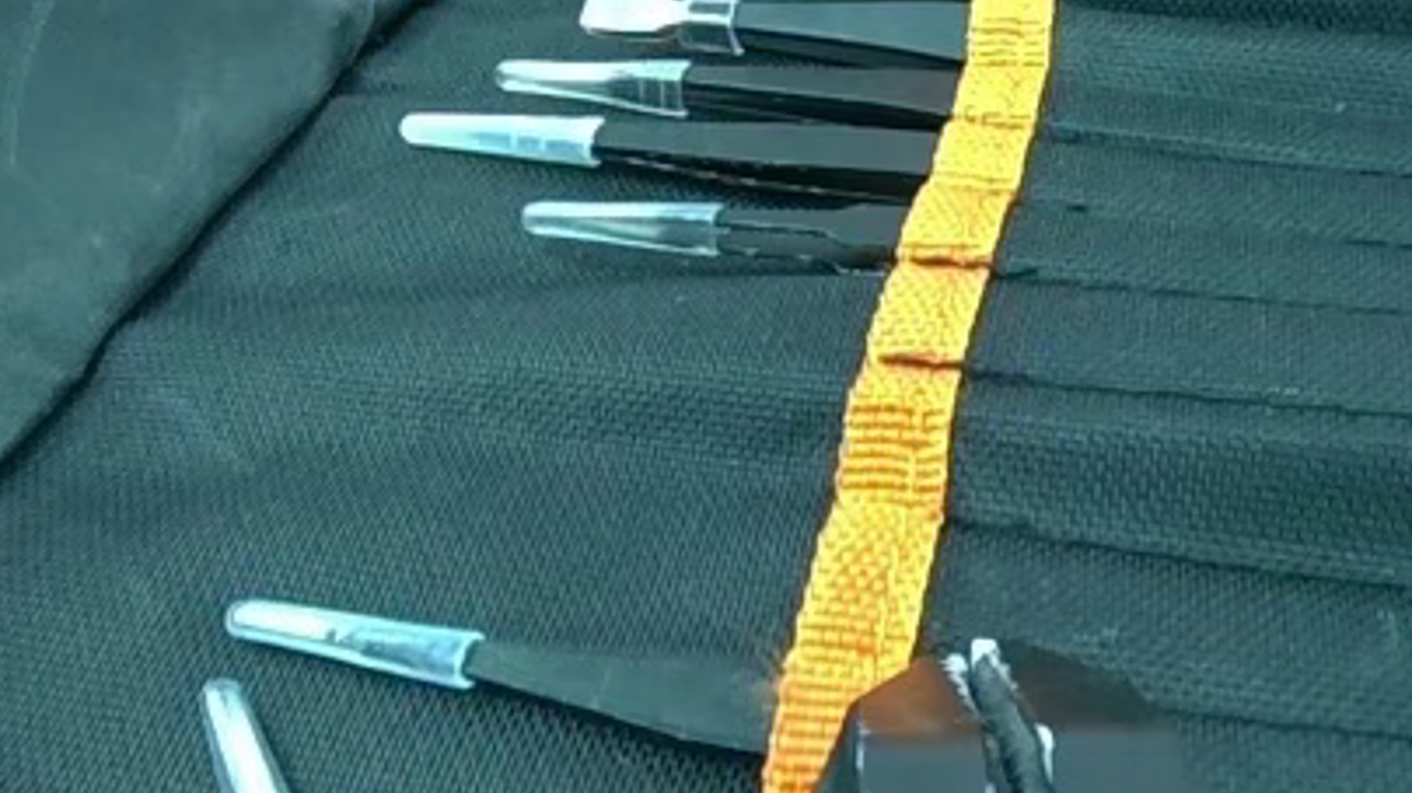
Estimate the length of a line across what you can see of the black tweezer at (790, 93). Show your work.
Physical span ≈ 5.6 cm
Opposite edges: (497, 82), (951, 100)
Span in the image = √((951 − 497)² + (100 − 82)²) = 454 px
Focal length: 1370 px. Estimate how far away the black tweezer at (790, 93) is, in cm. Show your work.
Depth = focal length × physical span ÷ span in the image = 1370 × 5.6 ÷ 454 = 16.9 cm
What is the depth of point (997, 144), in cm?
15.0
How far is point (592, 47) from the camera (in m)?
0.171
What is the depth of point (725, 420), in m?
0.126
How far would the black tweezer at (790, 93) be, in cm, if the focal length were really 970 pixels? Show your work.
Depth = focal length × physical span ÷ span in the image = 970 × 5.6 ÷ 454 = 12.0 cm
